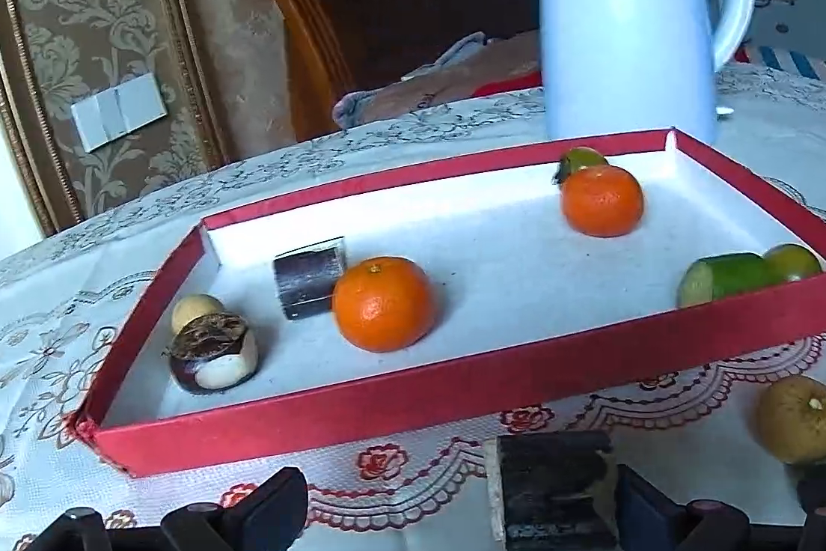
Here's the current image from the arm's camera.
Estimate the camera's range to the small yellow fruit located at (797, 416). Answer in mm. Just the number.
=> 144
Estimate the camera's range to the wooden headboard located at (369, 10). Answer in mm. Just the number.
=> 1176
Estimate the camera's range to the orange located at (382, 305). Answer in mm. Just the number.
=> 219
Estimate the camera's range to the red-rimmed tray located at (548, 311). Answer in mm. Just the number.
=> 241
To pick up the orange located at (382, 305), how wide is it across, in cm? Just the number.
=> 4.0
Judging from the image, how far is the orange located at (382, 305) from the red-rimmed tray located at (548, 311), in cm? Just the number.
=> 7.2
